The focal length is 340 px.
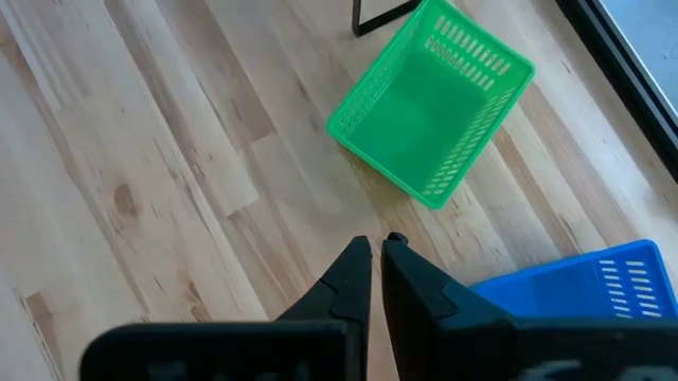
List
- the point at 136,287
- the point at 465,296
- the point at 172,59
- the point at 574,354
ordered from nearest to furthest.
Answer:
the point at 574,354 < the point at 465,296 < the point at 136,287 < the point at 172,59

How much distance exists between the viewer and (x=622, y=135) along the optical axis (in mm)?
345

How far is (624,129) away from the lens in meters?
0.35

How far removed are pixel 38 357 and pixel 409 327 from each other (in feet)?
1.21

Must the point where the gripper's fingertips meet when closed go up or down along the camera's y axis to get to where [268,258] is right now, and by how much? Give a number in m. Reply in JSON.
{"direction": "down", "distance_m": 0.043}

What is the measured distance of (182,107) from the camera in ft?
1.07

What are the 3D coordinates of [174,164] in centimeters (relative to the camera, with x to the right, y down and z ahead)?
(-16.1, -2.5, 32.0)

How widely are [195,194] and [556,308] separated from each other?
354mm

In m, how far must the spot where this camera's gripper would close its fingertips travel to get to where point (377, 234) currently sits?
0.21

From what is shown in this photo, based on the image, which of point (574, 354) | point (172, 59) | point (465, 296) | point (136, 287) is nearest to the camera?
point (574, 354)

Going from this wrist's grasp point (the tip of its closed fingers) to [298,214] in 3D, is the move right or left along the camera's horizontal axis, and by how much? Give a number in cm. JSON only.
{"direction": "left", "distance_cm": 5.5}

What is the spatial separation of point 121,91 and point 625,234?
0.51m

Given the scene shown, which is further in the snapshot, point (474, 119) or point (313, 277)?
point (474, 119)

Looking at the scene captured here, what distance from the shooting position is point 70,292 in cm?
30.0

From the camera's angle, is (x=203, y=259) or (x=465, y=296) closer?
(x=465, y=296)

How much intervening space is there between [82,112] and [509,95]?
39.2cm

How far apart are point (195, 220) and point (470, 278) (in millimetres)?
261

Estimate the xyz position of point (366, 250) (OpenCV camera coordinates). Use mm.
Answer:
(5, 16, 94)

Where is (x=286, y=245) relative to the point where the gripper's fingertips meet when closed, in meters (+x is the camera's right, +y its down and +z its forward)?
(-0.065, 0.031, 0.207)

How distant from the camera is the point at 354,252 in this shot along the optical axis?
0.09 metres

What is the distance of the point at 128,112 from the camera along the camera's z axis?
1.064ft

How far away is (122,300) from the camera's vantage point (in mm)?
302

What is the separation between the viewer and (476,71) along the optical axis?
32.6 centimetres

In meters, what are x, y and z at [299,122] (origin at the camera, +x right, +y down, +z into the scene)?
(-0.045, -0.067, 0.332)

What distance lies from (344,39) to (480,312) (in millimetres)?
334

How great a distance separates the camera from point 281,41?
34.1 cm

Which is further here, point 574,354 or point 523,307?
point 523,307
